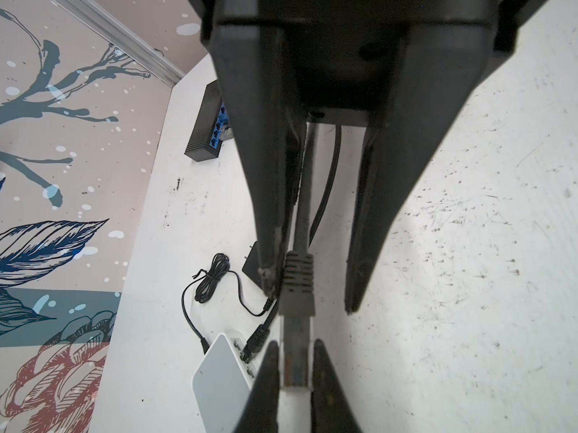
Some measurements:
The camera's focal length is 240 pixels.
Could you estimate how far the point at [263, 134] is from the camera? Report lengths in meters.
About 0.069 meters from the camera.
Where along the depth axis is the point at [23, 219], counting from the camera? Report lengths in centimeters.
Around 44.5 centimeters.
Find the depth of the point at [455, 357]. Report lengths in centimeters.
Roughly 15.4 centimeters from the viewpoint.
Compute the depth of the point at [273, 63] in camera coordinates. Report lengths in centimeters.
Somewhere near 6.3 centimeters.
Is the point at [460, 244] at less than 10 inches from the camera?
Yes
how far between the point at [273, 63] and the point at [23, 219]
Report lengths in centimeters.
Close to 60.7 centimeters.
